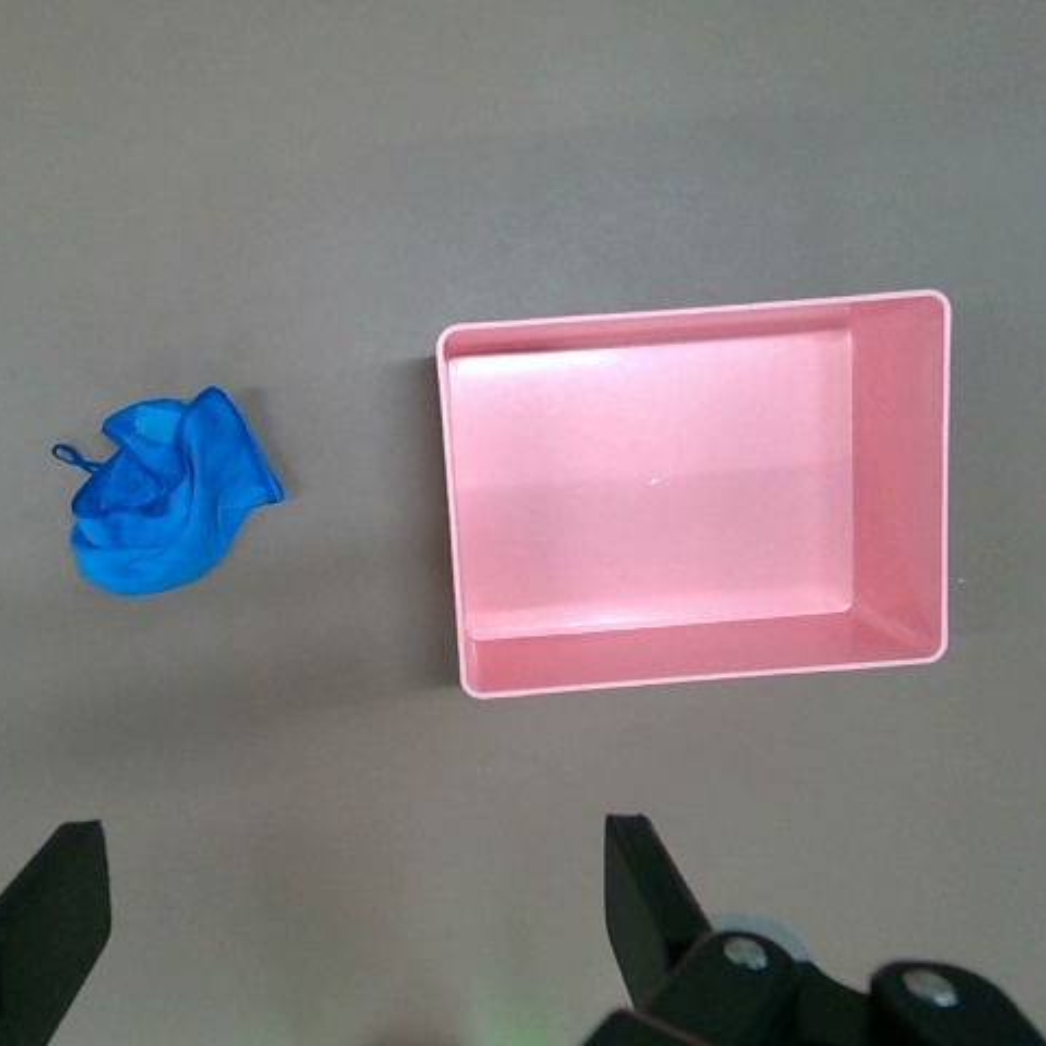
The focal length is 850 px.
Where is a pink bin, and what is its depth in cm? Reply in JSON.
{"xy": [700, 491], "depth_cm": 63.1}
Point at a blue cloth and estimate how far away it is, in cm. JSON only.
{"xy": [162, 506], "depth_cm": 60.5}
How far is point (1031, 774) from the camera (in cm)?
66.7
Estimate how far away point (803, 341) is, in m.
0.616
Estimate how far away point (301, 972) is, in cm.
69.2
